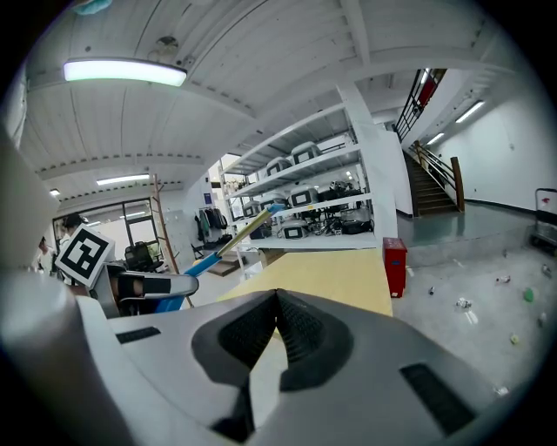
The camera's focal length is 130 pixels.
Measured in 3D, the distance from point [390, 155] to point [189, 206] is 649 cm.
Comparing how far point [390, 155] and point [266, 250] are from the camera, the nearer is point [266, 250].
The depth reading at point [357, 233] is 131 cm.
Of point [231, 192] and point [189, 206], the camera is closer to point [231, 192].
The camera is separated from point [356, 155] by 117 cm.
